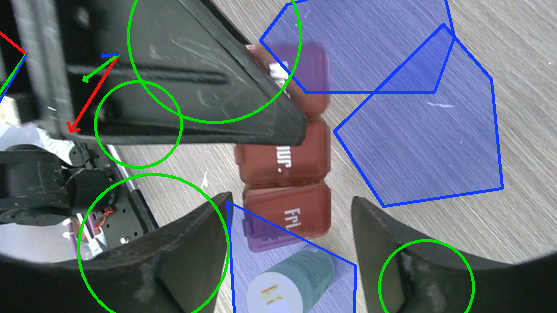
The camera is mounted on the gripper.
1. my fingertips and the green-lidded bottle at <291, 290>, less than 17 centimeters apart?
Yep.
